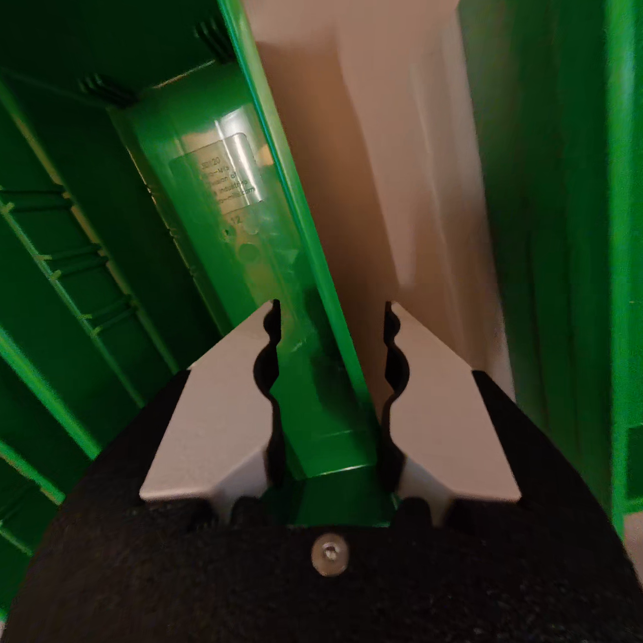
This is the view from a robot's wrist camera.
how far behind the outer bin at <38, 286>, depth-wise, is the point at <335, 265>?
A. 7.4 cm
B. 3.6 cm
A

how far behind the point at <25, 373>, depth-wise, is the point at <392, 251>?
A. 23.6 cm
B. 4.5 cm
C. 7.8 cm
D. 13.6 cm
C

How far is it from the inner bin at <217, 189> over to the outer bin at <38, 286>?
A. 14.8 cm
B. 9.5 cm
B

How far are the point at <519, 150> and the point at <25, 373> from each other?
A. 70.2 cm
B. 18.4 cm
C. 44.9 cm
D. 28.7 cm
B

